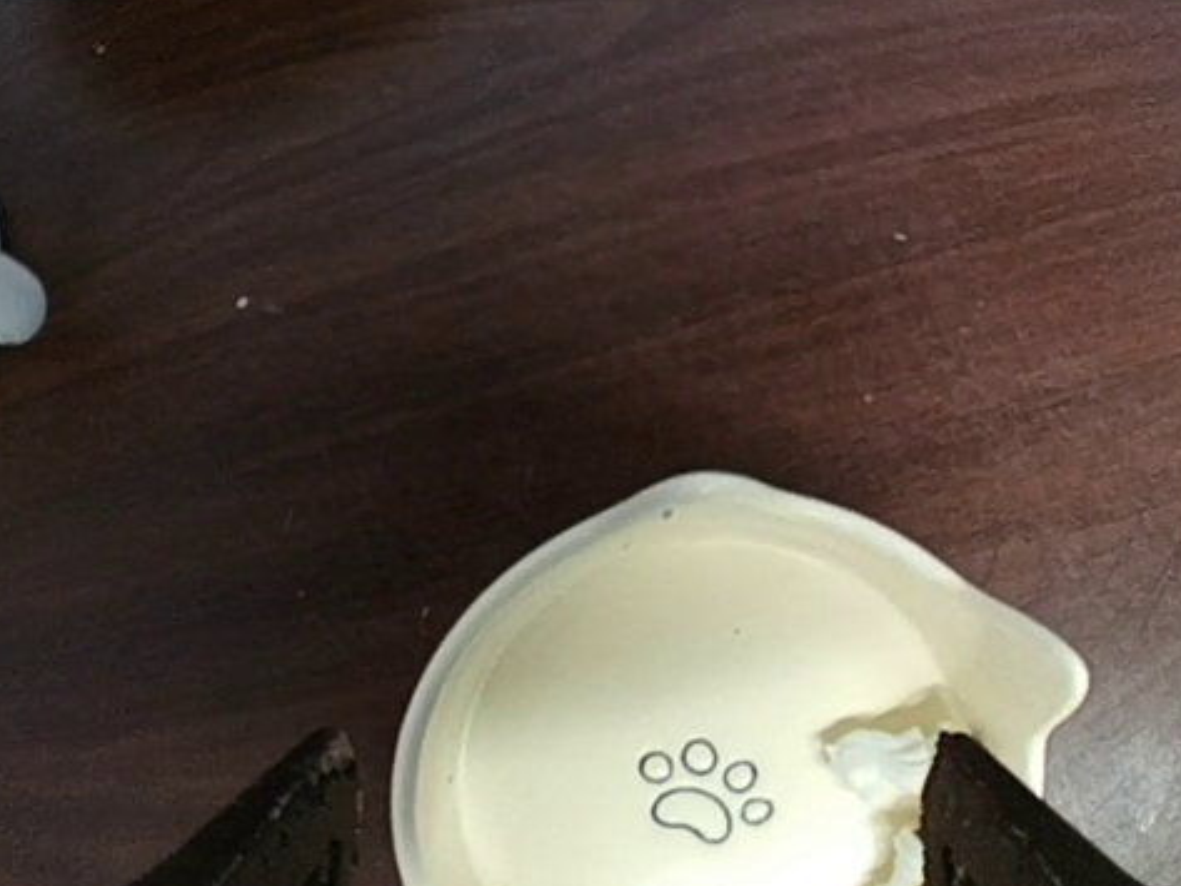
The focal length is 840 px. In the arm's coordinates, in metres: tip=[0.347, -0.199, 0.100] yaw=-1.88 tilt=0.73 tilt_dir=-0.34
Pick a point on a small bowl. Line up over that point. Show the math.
Small bowl: pixel (620, 725)
Spot straight below the gripper: (631, 707)
Offset right in the image ≈ -0.002 m
Offset up in the image ≈ -0.005 m
Image right, in the arm's axes = (cos(yaw), sin(yaw)) = (cos(-1.88), sin(-1.88)) = (-0.304, -0.953)
Image up, in the arm's axes = (-sin(yaw), cos(yaw)) = (0.953, -0.304)
Move = offset right · image right + offset up · image up = -0.002 · (-0.304, -0.953) + (-0.005) · (0.953, -0.304) = (-0.004, 0.003) m
Target = tip + move = (0.347, -0.199) + (-0.004, 0.003) = (0.343, -0.196) m
Length of the move = √((-0.004)² + 0.003²) = 0.005 m
Lined up before moving (within 0.02 m)? 0.005 < 0.02, so yes
